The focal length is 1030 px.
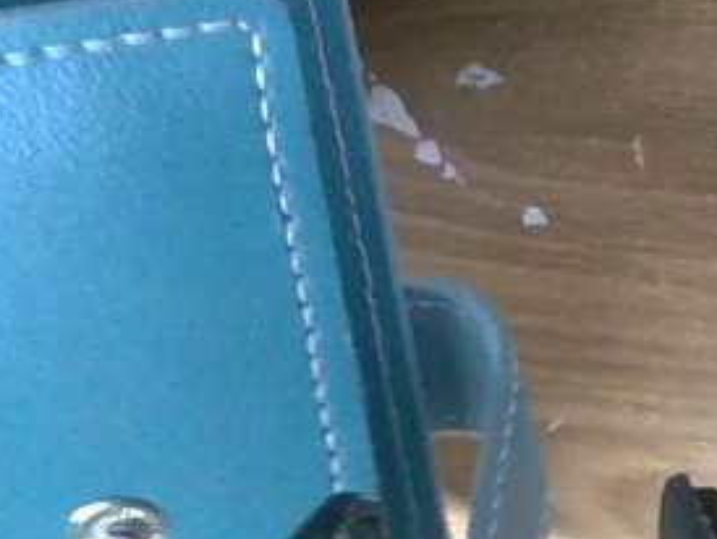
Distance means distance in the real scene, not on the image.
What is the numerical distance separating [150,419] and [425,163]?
0.302 feet

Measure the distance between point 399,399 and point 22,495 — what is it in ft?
0.119

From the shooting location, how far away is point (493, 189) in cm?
17.3

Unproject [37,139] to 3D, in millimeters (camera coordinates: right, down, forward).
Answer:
(-26, -11, 89)

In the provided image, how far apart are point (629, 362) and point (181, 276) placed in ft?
0.293

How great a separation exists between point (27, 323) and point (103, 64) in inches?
0.97

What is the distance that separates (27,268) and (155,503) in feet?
0.086

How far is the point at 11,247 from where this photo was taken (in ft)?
0.304

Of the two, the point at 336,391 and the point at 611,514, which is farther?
the point at 611,514

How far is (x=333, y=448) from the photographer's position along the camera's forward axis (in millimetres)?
100

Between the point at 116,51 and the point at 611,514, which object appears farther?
the point at 611,514

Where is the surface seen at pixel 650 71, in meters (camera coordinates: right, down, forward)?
(0.046, -0.031, 0.158)

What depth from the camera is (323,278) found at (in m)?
0.093

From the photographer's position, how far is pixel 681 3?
0.507 ft

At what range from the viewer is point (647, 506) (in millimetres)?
159

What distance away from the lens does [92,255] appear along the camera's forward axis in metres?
0.093

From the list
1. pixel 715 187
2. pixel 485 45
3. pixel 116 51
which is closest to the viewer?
pixel 116 51

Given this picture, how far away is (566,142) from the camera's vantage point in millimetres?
166

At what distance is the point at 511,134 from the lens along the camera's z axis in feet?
0.562

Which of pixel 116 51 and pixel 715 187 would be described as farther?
pixel 715 187

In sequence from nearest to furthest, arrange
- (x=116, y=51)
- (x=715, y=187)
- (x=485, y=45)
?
1. (x=116, y=51)
2. (x=715, y=187)
3. (x=485, y=45)

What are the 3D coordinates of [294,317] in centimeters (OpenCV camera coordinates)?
(-0.6, 0.4, 9.5)
